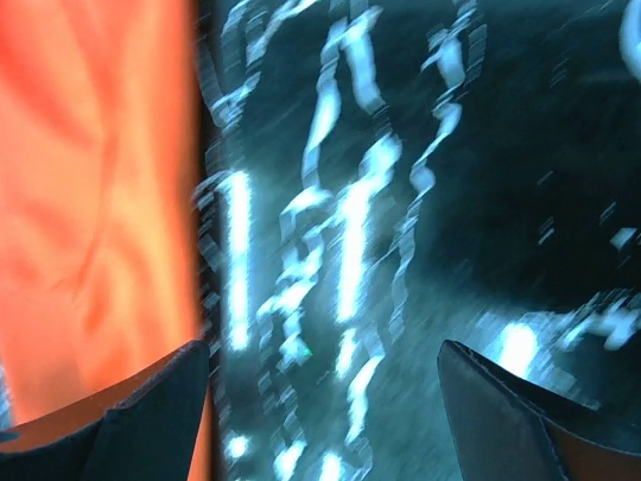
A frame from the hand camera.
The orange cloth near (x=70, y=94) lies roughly 7.5 inches from the fingertips.
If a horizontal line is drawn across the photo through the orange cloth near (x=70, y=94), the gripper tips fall below it.
